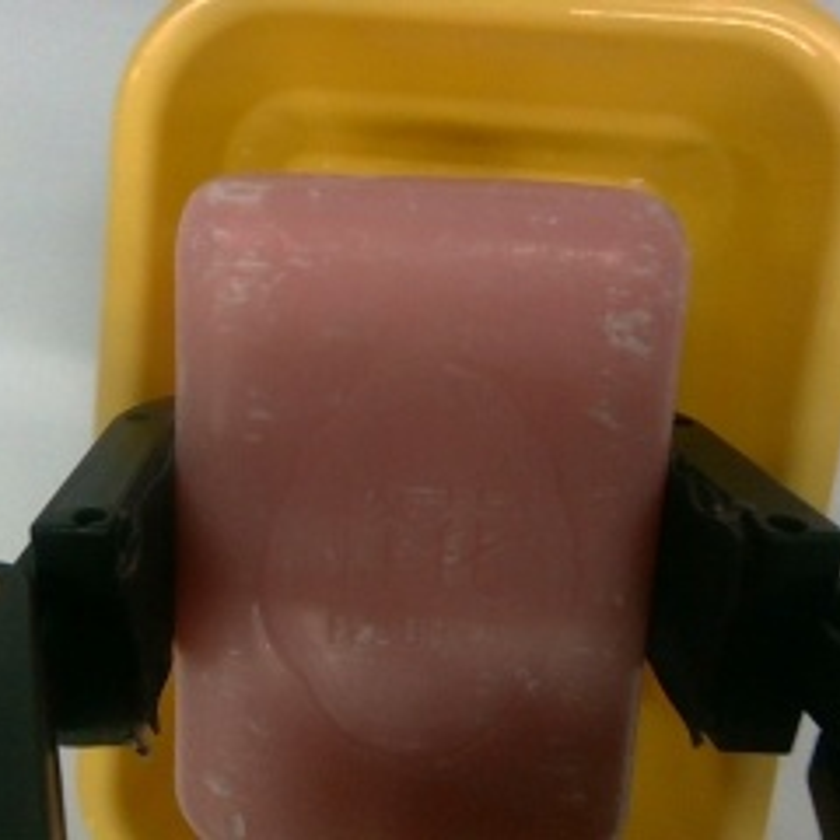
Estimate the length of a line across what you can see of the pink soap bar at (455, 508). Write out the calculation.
Actual size ≈ 4.5 cm
Edges: (181, 506), (657, 510)
Size in the image = sqrt((657 - 181)^2 + (510 - 506)^2) = 476 px
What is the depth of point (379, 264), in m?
0.07
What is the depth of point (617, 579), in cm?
7.1
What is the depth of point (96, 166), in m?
0.13
